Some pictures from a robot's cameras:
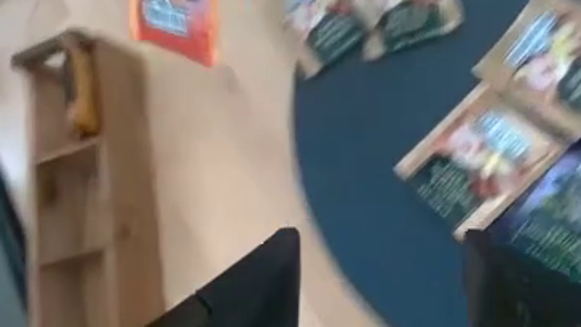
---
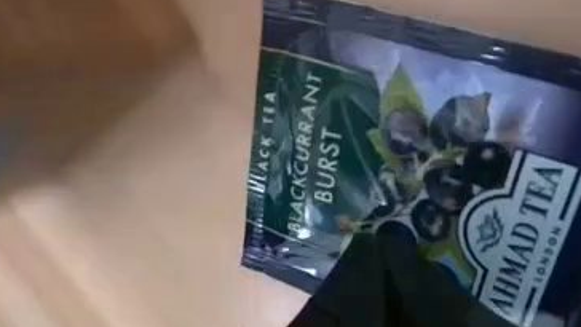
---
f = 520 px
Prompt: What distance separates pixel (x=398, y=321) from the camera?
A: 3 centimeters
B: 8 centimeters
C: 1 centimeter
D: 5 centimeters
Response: B: 8 centimeters

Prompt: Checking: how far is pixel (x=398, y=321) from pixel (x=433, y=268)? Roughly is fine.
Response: 1 centimeter

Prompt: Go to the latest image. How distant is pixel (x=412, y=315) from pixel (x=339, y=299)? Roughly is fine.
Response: 1 centimeter

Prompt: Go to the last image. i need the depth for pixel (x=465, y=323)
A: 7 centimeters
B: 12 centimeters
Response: A: 7 centimeters

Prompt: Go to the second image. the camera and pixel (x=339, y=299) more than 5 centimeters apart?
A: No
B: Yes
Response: B: Yes

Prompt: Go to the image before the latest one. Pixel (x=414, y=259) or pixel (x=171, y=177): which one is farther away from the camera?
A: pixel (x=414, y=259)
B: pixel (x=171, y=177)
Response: B: pixel (x=171, y=177)

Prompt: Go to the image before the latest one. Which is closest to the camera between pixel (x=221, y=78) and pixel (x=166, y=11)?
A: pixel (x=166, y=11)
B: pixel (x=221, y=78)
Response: A: pixel (x=166, y=11)

